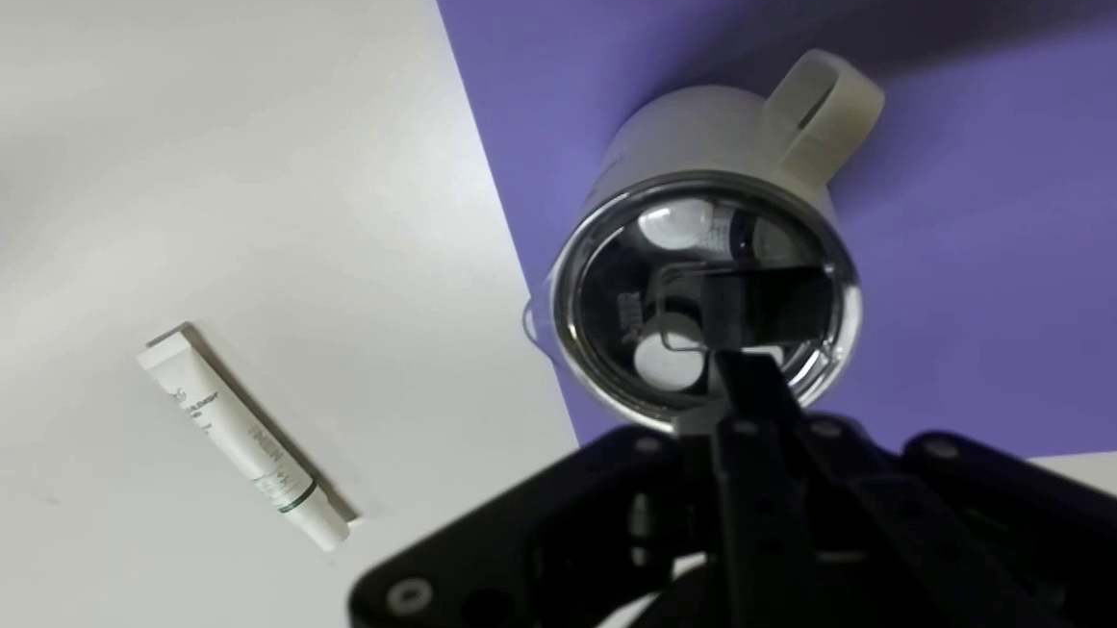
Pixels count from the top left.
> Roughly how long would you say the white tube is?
0.142 metres
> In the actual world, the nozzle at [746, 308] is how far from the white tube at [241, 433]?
0.290 metres
